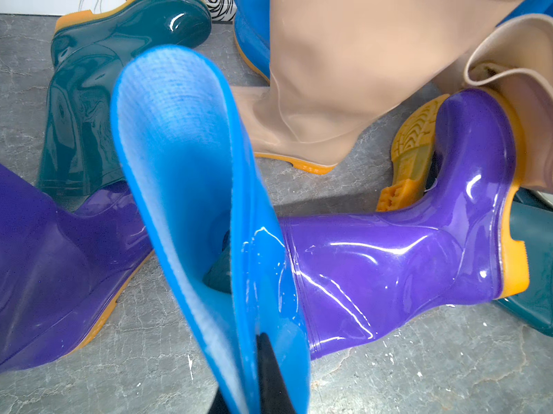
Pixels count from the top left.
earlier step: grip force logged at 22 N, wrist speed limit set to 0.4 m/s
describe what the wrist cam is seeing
Shiny rubber boots in blue, purple, dark teal and tan, with yellow-orange soles, are scattered on a grey floor, with a blue one up close in front of the camera.
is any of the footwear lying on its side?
Yes, some of it is lying on its side on the floor.
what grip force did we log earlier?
The logged grip force was 22 N.
What's the spatial distance between the purple boots at (x=389, y=258) and pixel (x=296, y=191) (centimetres)? Round it. Number only.
15
